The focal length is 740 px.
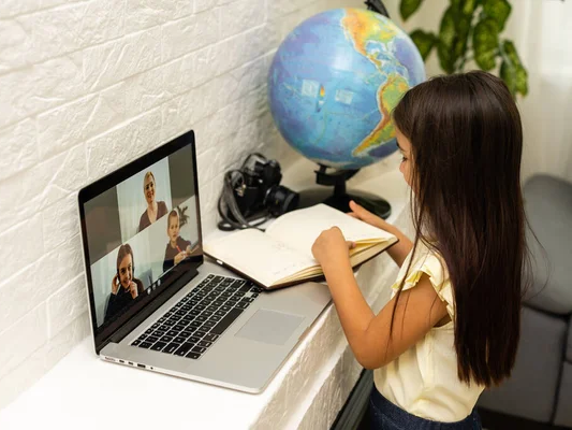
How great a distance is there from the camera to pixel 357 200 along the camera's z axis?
1.69 metres

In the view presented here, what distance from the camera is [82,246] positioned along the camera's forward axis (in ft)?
3.62

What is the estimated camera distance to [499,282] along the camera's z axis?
44.4 inches

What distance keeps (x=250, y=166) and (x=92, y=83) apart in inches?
21.1

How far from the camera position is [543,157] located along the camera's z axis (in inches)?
95.9

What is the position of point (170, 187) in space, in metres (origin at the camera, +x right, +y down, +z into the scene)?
(-0.20, -0.05, 1.27)

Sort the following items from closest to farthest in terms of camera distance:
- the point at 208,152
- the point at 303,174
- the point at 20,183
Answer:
1. the point at 20,183
2. the point at 208,152
3. the point at 303,174

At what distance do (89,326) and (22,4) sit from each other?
519 millimetres

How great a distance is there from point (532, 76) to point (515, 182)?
137 cm

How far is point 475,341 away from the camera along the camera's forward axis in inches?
44.4

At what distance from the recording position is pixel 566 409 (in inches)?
72.0

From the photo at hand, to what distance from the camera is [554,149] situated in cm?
242

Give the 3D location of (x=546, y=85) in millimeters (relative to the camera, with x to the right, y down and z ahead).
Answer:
(837, -415, 2366)

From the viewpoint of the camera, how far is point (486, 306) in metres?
1.11

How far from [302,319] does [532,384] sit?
882 mm

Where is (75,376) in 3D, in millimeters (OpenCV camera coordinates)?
(-312, 240, 1104)

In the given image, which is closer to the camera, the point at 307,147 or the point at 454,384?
the point at 454,384

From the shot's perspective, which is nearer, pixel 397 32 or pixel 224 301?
pixel 224 301

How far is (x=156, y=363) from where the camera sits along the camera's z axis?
109 centimetres

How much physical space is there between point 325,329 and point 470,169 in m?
0.38

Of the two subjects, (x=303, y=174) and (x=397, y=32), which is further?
(x=303, y=174)

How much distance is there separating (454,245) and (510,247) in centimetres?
10

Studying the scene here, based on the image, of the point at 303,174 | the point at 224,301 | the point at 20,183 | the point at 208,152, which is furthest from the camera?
the point at 303,174
